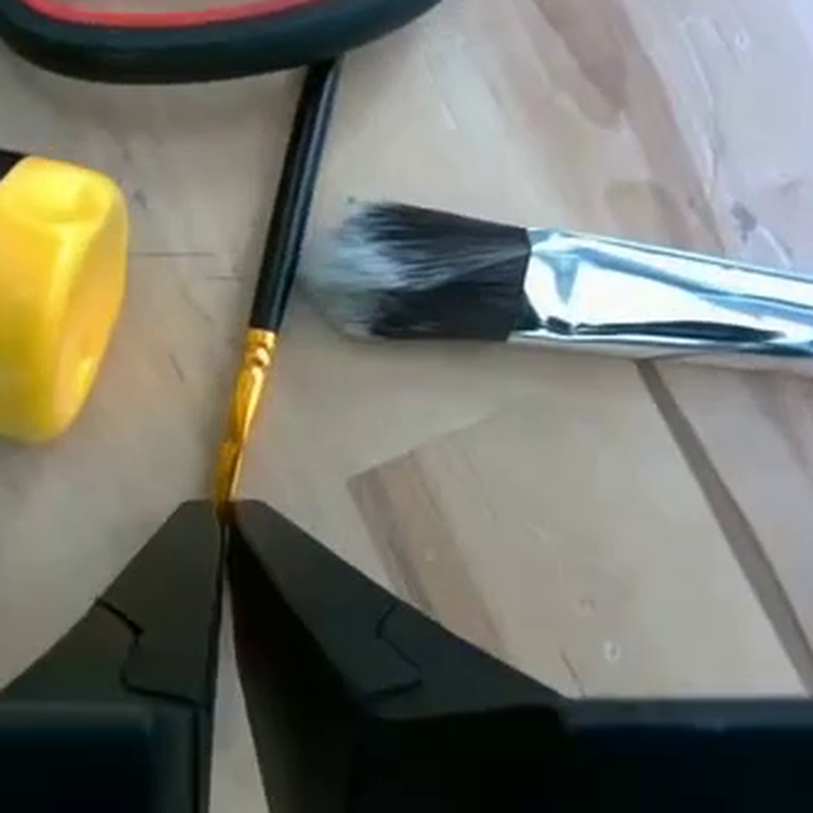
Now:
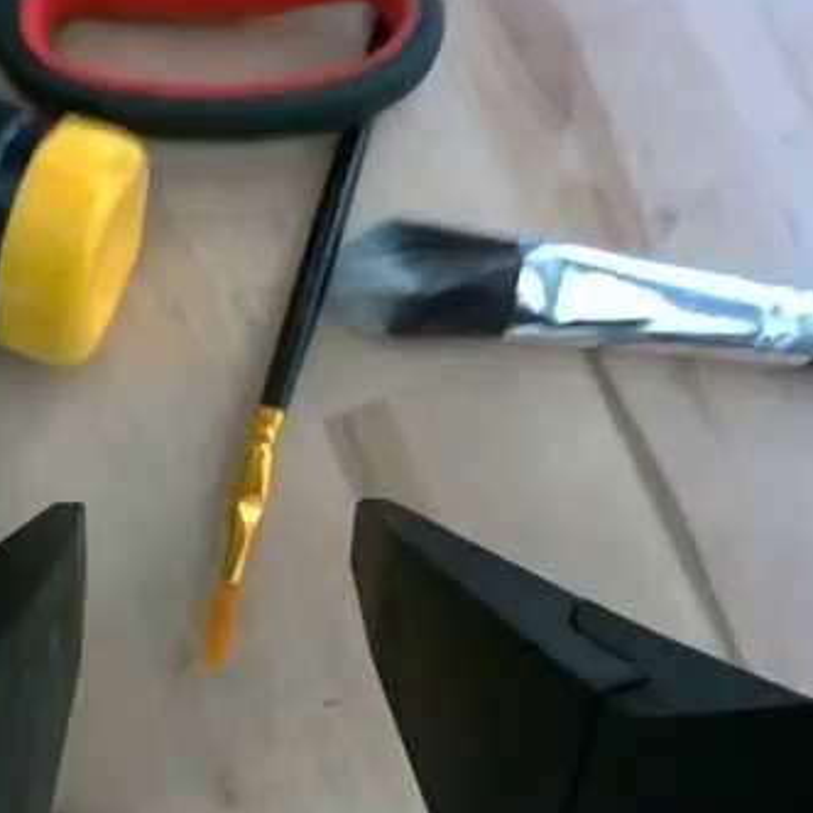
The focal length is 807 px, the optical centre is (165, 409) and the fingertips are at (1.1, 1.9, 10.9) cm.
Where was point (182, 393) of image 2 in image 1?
[180, 456]
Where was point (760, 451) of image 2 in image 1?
out of view
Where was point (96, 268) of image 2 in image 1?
[65, 331]
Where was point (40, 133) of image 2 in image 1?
out of view
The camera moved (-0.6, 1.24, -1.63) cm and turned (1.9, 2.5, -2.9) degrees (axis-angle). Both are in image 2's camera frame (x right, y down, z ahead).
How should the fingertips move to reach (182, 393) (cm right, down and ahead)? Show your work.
Same point in image 1: (180, 456)
Lens distortion: small
With the camera's turn undone = (180, 456) rotated by (-1.9, -2.5, 2.9) degrees = (142, 483)
Parallax in y = 483 - 393 = 90 px
Pixels from centre = 483 - 409 = 74 px
Depth = (focal length * move down - pixels from centre * move ahead) / parallax = (807 * 1.24 - 74 * (-1.63)) / 90 = (1000.68 - (-120.62)) / 90 = 1121.3 / 90 = 12.5 cm
Right of the camera = (x - centre x) * depth / focal length = (182 - 165) * 12.5 / 807 = 0.3 cm
Down from the camera = (y - centre y) * depth / focal length = (393 - 409) * 12.5 / 807 = -0.2 cm
From the fingertips = (right, down, depth) - fingertips = (0.3, -0.2, 12.5) - (1.1, 1.9, 10.9) = (-0.8, -2.1, 1.6) cm
Between the fingers? no
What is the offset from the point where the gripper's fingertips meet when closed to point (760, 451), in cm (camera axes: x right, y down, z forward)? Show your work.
Same point in image 1: out of view, so can't triangulate
Estimated depth ~ 12.6 cm
Right of the camera = (x - centre x) * depth / focal length = (760 - 165) * 12.6 / 807 = 9.3 cm
Down from the camera = (y - centre y) * depth / focal length = (451 - 409) * 12.6 / 807 = 0.7 cm
From the fingertips = (right, down, depth) - fingertips = (9.3, 0.7, 12.6) - (1.1, 1.9, 10.9) = (8.2, -1.2, 1.7) cm
Between the fingers? no
